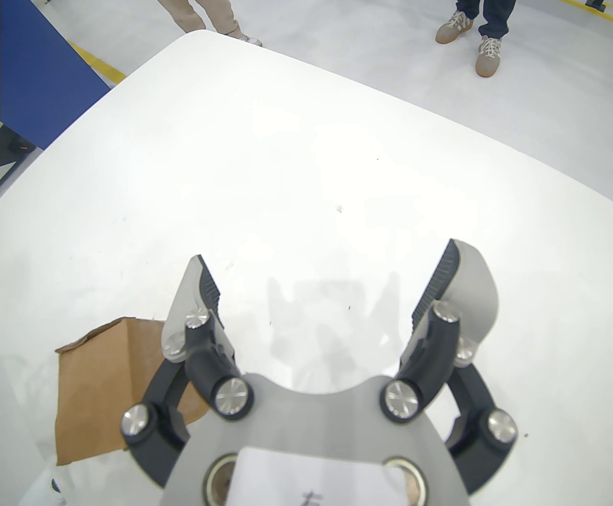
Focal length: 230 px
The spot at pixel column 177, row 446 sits 0.059 m from the camera.
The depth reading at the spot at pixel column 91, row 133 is 0.372 m.
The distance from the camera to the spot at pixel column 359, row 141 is 0.290 m.
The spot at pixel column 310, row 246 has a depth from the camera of 0.245 m.
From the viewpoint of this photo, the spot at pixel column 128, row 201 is 0.302 m away.
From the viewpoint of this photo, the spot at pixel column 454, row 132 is 0.277 m away.
